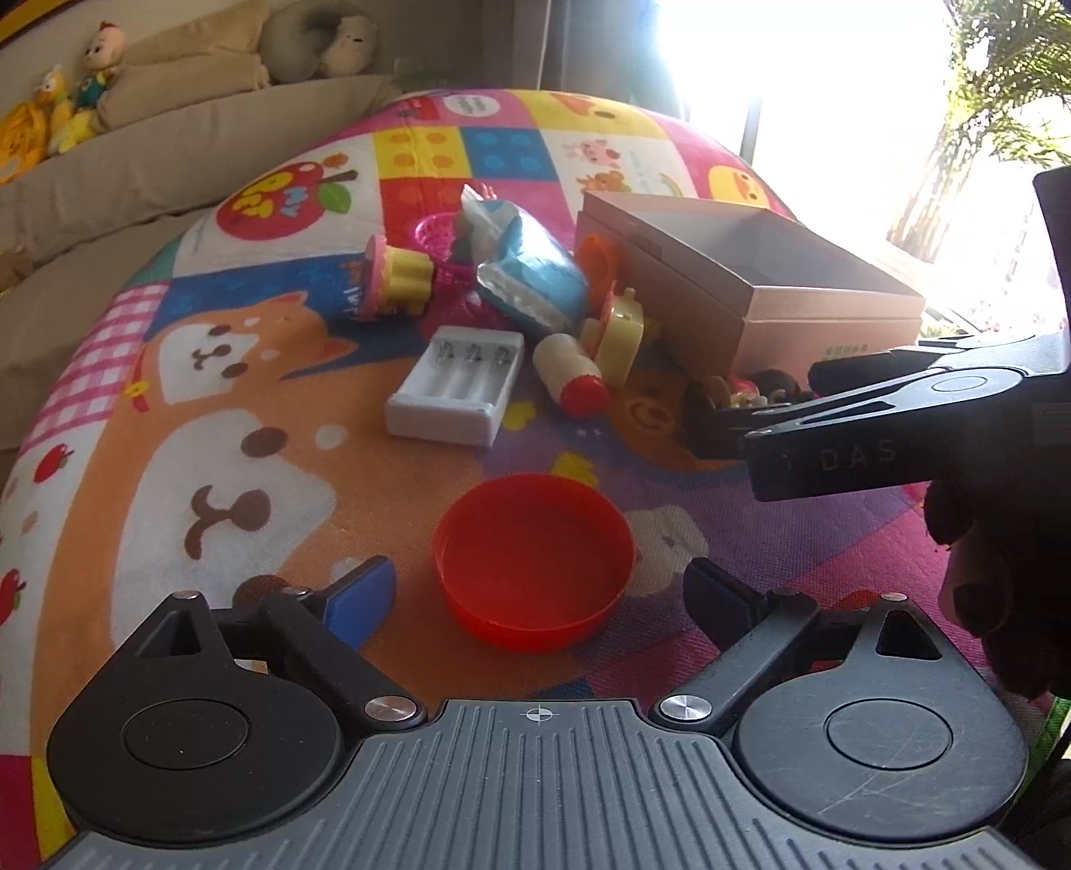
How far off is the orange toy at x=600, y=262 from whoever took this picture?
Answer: Estimated at 31.2 centimeters.
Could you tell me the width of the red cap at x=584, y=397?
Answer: About 2.2 centimeters, judging by the image.
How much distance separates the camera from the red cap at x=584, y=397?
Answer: I'd estimate 22.6 centimeters.
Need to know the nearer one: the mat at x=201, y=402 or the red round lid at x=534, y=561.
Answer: The red round lid.
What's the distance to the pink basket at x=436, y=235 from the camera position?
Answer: Its depth is about 34.9 centimeters.
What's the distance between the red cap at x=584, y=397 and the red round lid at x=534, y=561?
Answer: I get 8.8 centimeters.
